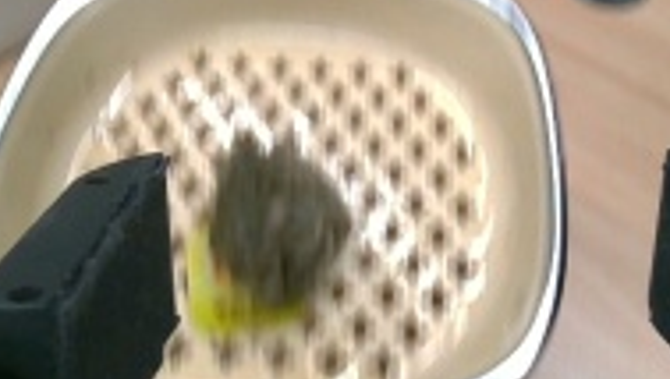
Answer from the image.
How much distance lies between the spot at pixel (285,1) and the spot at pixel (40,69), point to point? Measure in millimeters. Straight line: 75 millimeters.
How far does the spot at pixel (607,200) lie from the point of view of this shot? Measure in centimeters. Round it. I'd say 33 centimeters.
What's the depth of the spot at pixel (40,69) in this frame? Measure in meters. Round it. The depth is 0.21 meters.
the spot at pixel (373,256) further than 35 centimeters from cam Nope.
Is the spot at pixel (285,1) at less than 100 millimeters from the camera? Nope.
